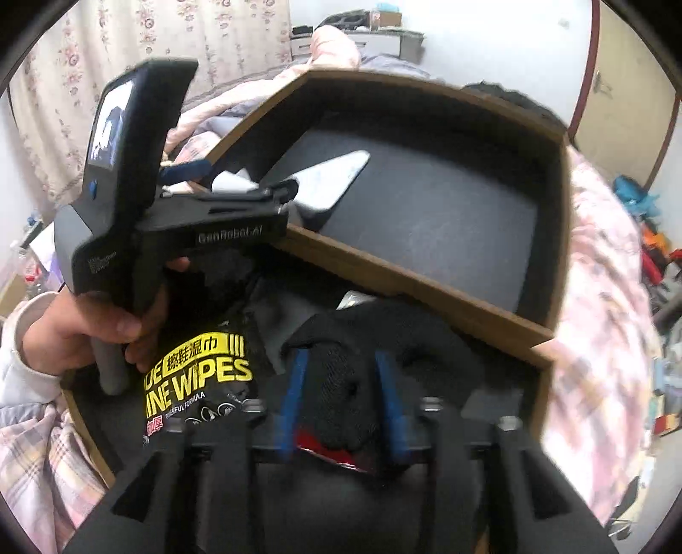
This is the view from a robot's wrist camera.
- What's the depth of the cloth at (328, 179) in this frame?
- about 23.5 cm
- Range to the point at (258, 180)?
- about 26.8 cm
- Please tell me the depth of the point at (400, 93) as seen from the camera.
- about 20.9 cm
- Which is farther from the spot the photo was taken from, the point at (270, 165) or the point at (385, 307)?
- the point at (270, 165)
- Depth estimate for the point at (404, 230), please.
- about 20.4 cm
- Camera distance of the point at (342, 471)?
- about 12.8 cm
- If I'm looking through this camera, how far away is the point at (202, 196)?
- about 12.1 cm
